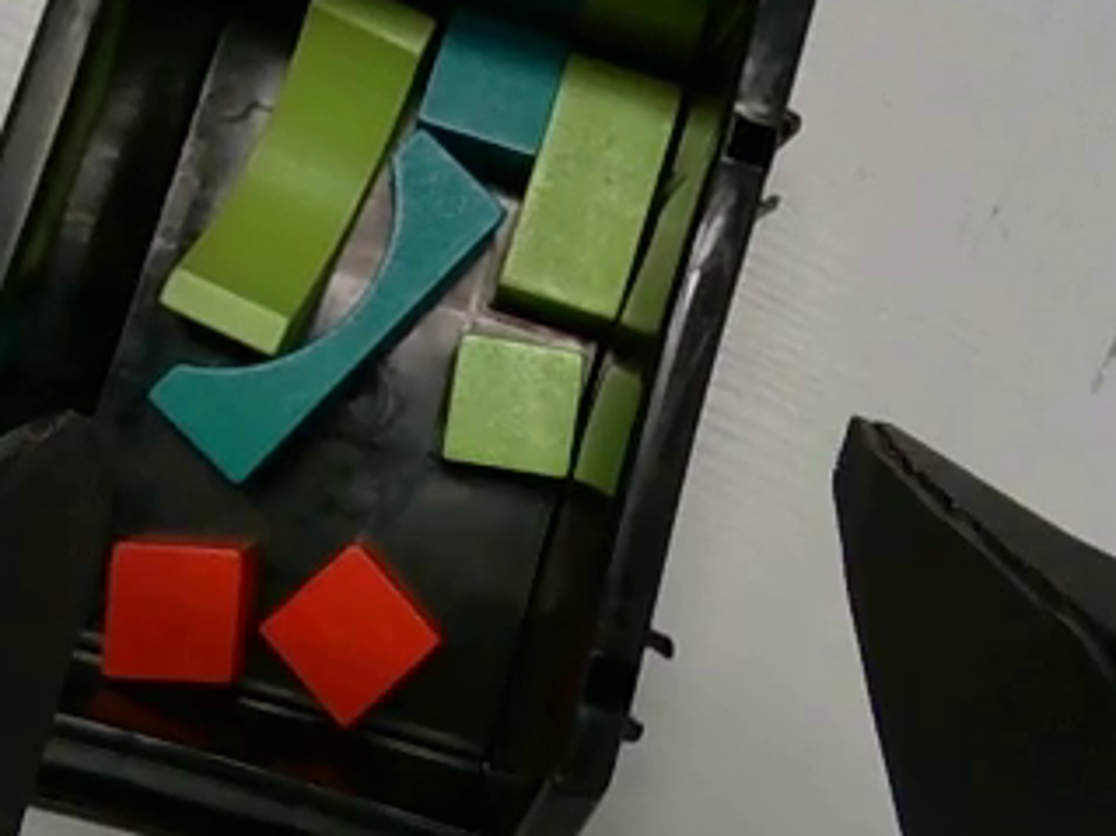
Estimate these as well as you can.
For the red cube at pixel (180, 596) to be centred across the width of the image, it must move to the right.
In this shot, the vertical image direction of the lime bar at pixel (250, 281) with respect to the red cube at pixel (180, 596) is up.
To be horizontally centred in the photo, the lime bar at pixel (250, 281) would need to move right.
